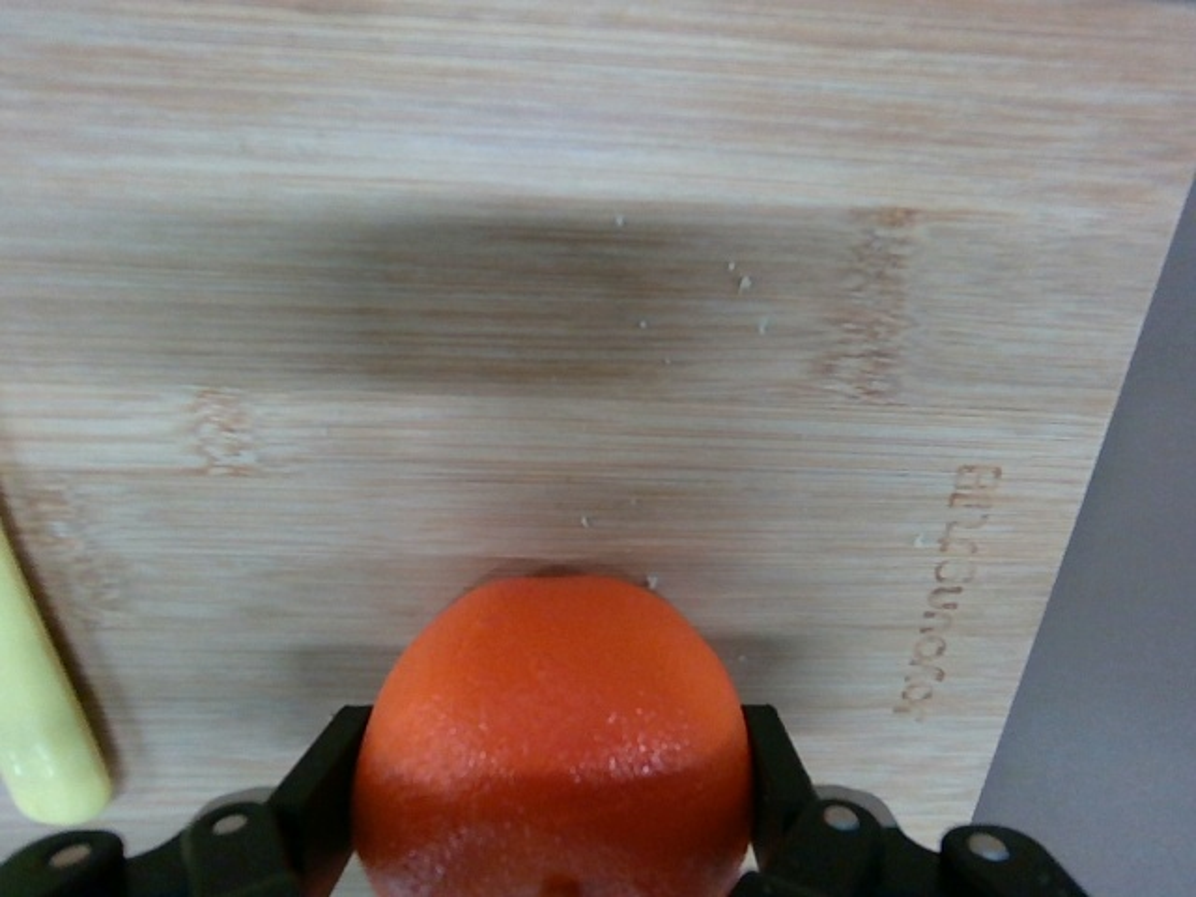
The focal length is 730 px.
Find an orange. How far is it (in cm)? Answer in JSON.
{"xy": [554, 748], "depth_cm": 11.3}
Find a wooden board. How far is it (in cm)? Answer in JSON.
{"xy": [737, 307], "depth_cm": 13.3}
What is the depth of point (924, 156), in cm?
12.5
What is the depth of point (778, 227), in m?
0.13
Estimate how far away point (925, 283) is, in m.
0.13
